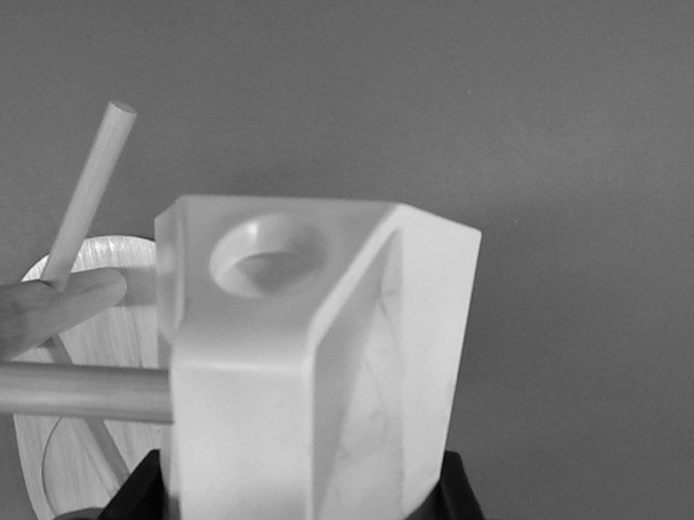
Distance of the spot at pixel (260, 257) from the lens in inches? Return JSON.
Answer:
{"answer_in": 4.3}
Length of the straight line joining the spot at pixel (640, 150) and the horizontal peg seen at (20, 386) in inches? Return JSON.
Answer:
{"answer_in": 17.7}
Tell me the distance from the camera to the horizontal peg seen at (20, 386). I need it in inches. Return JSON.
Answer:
{"answer_in": 3.9}
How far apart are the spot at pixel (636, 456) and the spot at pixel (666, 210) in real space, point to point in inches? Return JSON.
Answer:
{"answer_in": 7.8}
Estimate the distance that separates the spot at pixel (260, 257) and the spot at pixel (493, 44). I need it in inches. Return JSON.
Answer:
{"answer_in": 13.9}
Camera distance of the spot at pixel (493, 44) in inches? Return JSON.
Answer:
{"answer_in": 15.9}
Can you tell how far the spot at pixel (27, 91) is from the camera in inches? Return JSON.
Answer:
{"answer_in": 13.3}
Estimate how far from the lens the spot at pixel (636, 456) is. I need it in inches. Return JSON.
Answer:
{"answer_in": 17.3}
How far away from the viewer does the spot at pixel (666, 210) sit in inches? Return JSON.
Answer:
{"answer_in": 17.2}
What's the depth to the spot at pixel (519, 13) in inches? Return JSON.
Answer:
{"answer_in": 16.0}
